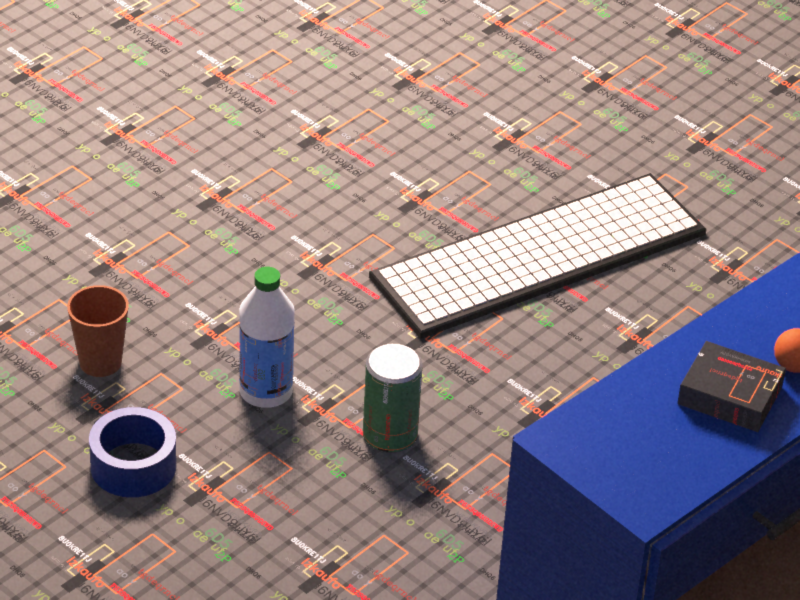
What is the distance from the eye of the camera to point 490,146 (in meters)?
3.512

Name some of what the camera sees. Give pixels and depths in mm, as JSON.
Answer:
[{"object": "can", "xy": [392, 398], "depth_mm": 3006}, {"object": "bottle", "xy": [266, 342], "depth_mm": 3048}]

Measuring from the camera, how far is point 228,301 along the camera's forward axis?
325.8 centimetres

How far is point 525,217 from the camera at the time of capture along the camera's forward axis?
3.383 metres

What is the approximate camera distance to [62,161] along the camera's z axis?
3449 millimetres

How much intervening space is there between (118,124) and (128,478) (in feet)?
2.289

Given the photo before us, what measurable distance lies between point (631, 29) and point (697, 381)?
1.180 m

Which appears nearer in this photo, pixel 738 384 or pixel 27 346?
pixel 738 384

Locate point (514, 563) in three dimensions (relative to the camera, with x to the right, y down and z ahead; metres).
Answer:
(0.120, 0.276, 2.714)

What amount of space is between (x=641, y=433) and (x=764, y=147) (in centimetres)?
100.5

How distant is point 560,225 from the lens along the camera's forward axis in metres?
3.369

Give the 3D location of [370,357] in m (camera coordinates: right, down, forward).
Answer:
(-0.034, 0.067, 3.015)

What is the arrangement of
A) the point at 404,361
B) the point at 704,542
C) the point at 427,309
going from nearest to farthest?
the point at 704,542 → the point at 404,361 → the point at 427,309

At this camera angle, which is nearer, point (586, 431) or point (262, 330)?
point (586, 431)

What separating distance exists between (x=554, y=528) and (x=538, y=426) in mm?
105

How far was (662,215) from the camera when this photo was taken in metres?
3.398

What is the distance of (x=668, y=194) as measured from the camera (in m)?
3.430

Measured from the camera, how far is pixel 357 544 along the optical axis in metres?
2.961
